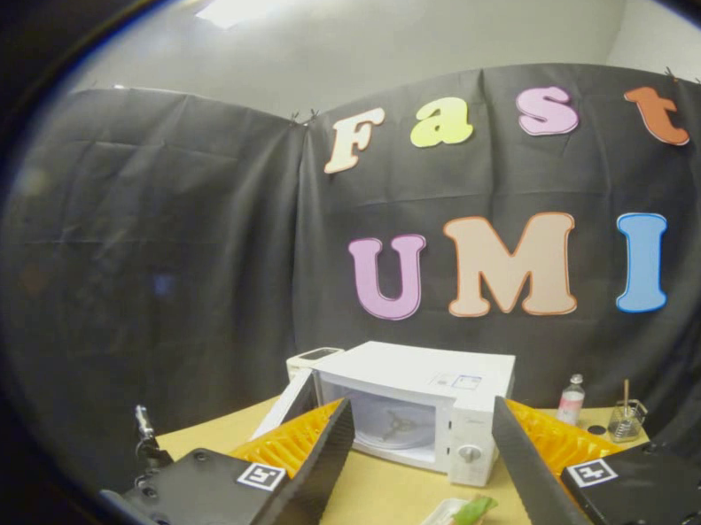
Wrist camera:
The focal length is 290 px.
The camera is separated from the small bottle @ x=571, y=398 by 0.436m.
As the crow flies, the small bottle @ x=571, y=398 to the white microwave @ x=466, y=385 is 0.313m.
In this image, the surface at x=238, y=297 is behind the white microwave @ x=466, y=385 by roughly 0.596m.
